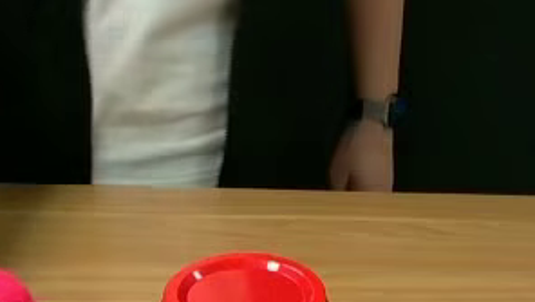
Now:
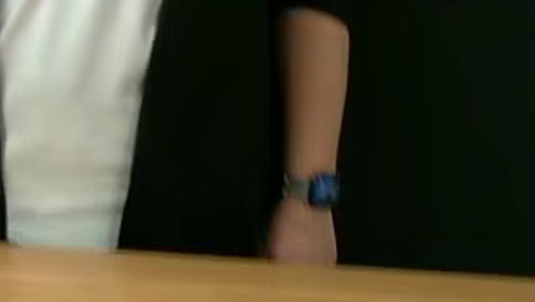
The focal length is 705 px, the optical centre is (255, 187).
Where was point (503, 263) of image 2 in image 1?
out of view
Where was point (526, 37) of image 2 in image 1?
out of view
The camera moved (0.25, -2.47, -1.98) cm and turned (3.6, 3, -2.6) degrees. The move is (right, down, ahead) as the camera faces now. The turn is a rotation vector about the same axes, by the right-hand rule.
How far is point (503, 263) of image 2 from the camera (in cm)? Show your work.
Match in image 1: out of view, so can't triangulate
Depth ~ 91.8 cm
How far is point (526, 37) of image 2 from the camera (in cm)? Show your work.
Match in image 1: out of view, so can't triangulate
Depth ~ 83.1 cm
